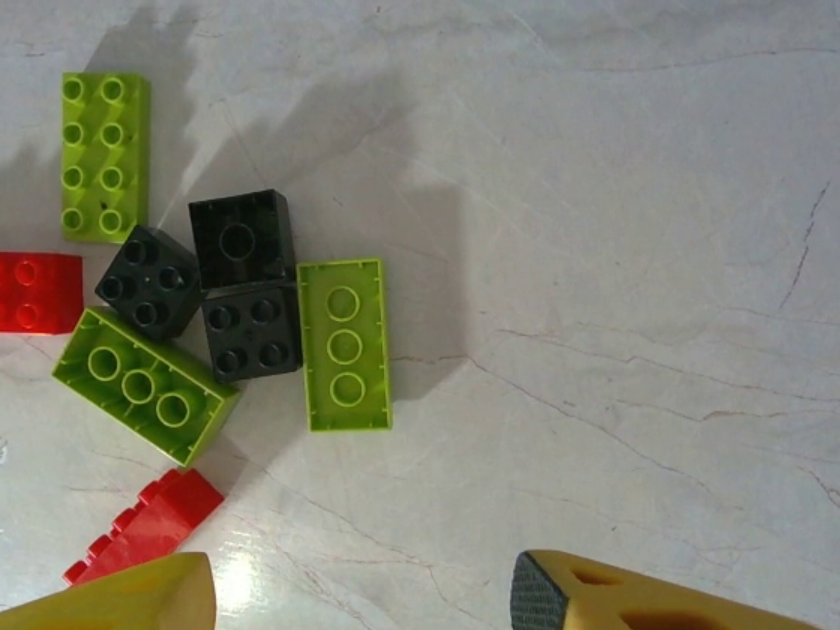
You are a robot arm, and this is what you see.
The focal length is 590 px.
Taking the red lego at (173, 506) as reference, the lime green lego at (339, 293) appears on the right side in the photo.
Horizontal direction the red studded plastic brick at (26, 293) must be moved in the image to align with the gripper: right.
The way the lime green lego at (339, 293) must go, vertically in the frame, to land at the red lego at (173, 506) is down.
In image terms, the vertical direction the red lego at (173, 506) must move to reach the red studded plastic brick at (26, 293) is up.
